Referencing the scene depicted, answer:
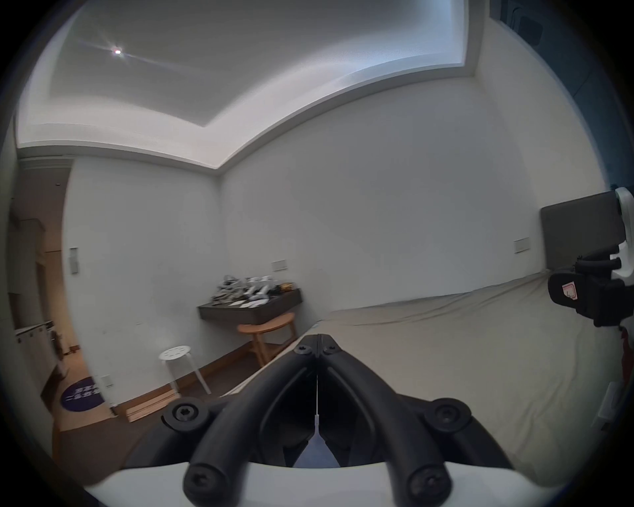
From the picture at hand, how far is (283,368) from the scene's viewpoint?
7.3 centimetres

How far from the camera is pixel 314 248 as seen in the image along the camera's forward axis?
168.5cm

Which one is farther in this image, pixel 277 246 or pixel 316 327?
pixel 277 246

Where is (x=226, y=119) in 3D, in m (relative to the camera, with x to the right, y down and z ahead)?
(-0.993, -1.478, 1.579)

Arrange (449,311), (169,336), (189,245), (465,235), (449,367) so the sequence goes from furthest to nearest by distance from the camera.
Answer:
(189,245), (169,336), (465,235), (449,311), (449,367)

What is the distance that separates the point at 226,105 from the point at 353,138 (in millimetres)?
1347

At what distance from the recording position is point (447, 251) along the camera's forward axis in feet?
3.919

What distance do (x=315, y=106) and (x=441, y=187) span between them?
131.7 cm

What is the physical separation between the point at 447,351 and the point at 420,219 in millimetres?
970

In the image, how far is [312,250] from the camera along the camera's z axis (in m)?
1.694

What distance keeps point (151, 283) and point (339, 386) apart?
79.43 inches

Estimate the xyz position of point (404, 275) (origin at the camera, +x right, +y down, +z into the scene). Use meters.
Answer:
(0.682, 0.171, 1.354)

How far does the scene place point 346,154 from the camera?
1473 millimetres

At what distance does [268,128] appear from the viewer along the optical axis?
5.375 ft

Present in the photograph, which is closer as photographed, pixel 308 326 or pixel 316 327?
pixel 316 327

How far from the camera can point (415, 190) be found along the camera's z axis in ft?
4.144

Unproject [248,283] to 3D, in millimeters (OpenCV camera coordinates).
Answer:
(-683, 297, 1771)

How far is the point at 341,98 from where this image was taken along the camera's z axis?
132.8 cm

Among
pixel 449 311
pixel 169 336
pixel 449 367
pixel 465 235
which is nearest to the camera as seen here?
pixel 449 367

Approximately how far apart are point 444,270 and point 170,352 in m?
2.378

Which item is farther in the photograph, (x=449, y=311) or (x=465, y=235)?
(x=465, y=235)

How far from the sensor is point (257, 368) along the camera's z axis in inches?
66.07

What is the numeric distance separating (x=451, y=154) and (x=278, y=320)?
186.1 cm
